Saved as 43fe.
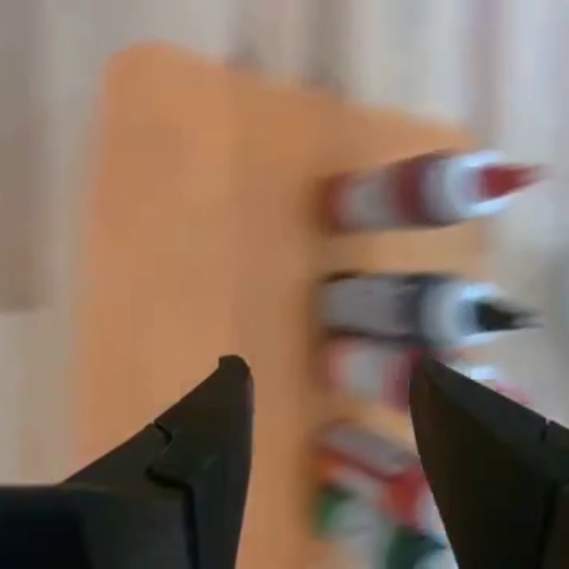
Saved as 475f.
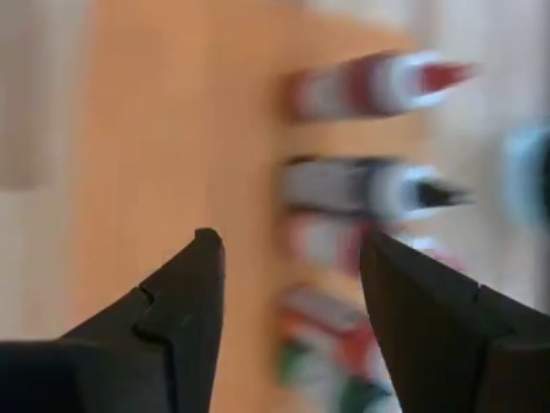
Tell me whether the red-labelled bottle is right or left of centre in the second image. Right
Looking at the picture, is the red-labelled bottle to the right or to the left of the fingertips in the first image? Right
